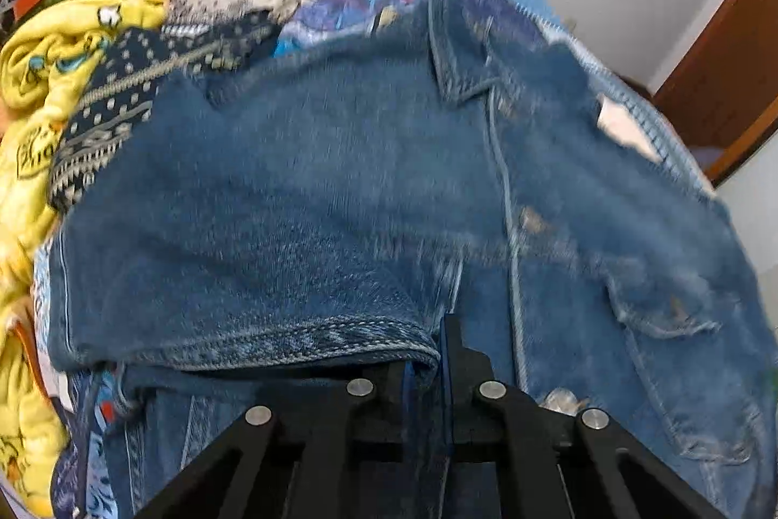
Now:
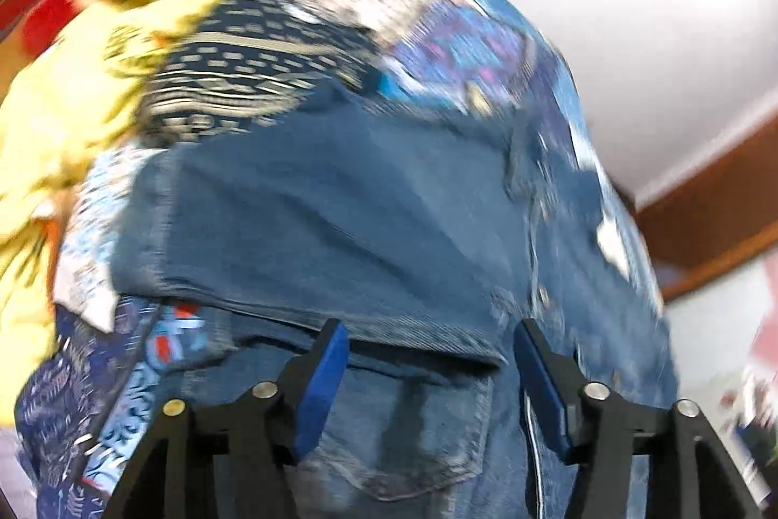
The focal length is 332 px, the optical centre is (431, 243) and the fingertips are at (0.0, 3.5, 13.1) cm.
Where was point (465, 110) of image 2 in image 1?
[369, 34]
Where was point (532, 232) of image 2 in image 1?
[493, 138]
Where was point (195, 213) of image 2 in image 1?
[83, 275]
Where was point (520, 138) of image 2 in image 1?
[438, 32]
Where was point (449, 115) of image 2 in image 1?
[340, 45]
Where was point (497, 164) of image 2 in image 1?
[420, 74]
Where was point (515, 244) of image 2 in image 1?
[469, 162]
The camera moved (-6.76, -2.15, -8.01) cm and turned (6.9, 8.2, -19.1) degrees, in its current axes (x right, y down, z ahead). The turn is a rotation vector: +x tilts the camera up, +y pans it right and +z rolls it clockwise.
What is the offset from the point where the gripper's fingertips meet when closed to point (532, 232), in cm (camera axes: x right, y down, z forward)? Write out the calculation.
In image 1: (493, 138)
Lens distortion: small
Corrected for the turn = (493, 138) rotated by (-6.9, -8.2, 19.1) degrees = (467, 199)
Shift in x = 467 - 532 = -65 px
Pixels from centre = 467 - 431 = 36 px
Depth = (focal length * move right - pixels from centre * move ahead) / shift = (332 * (-6.76) - 36 * (-8.01)) / (-65) = (-2244.32 - (-288.36)) / (-65) = -1955.96 / (-65) = 30.1 cm
Right of the camera: about 9.4 cm
Down from the camera: about -1.0 cm
From the fingertips = (right, down, depth) - fingertips = (9.4, -1.0, 30.1) - (0.0, 3.5, 13.1) = (9.4, -4.5, 17.0) cm
Between the fingers? no
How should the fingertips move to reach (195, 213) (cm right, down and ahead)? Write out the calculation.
In image 1: (83, 275)
Lens distortion: too large to triangulate
Depth: about 14.9 cm
Right of the camera: about -13.0 cm
Down from the camera: about -1.6 cm
From the fingertips = (right, down, depth) - fingertips = (-13.0, -1.6, 14.9) - (0.0, 3.5, 13.1) = (-13.0, -5.1, 1.8) cm
Between the fingers? no
